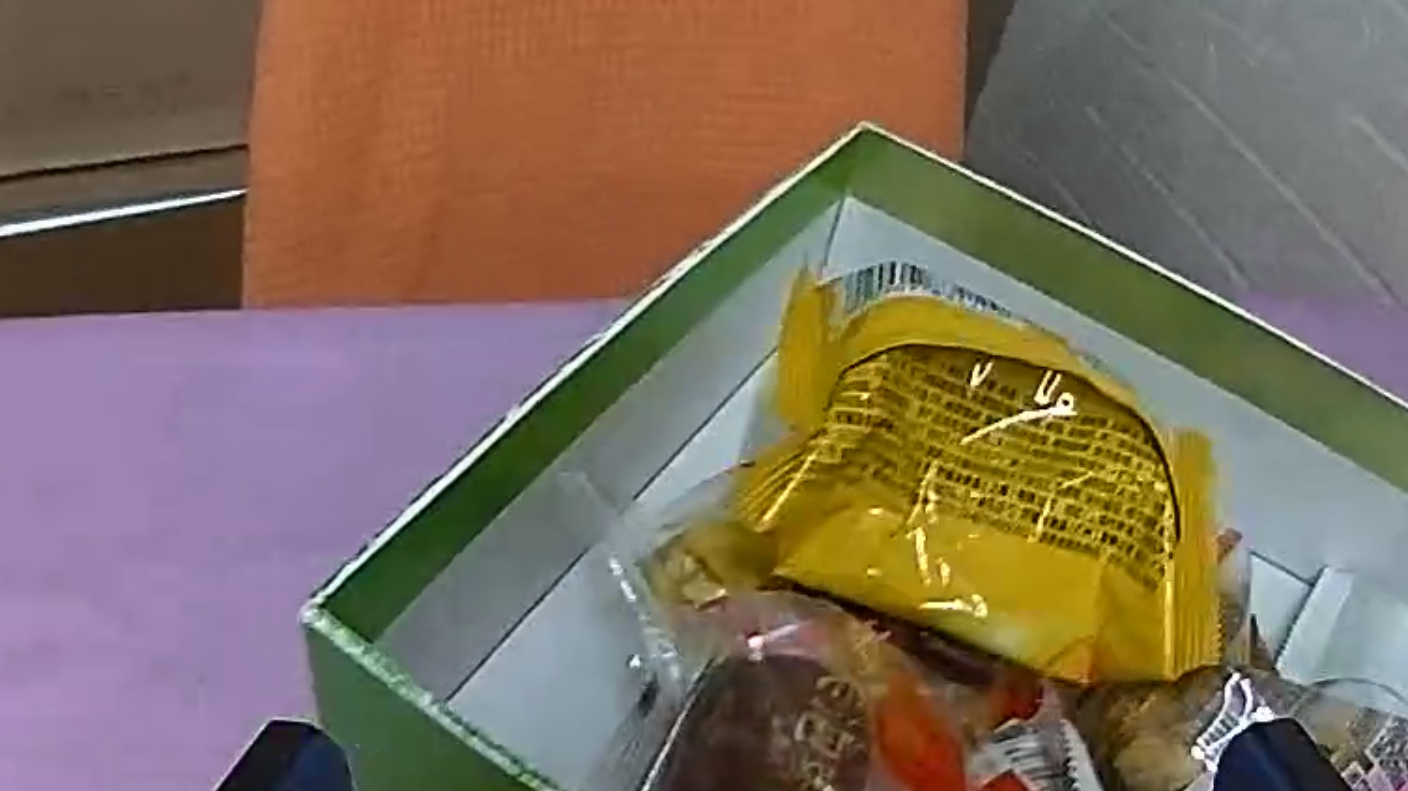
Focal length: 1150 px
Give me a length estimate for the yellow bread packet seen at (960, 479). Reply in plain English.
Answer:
I'd guess 0.092 m.
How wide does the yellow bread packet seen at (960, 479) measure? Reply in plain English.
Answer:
About 0.060 m, judging by the image.
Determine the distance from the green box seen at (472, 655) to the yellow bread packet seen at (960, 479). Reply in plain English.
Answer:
~0.105 m
